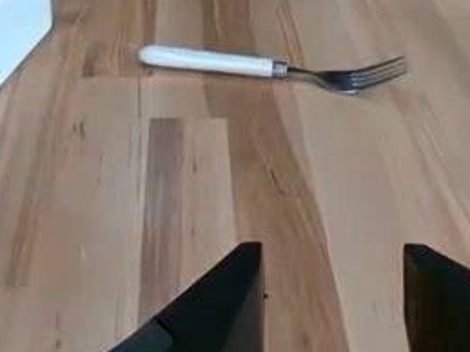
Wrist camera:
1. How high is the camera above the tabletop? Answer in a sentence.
The camera is at 22.3 cm.
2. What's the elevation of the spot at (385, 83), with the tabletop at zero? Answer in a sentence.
It's 0.0 cm up.
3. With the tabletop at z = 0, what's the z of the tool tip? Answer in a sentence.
The tips are 13.6 cm up.
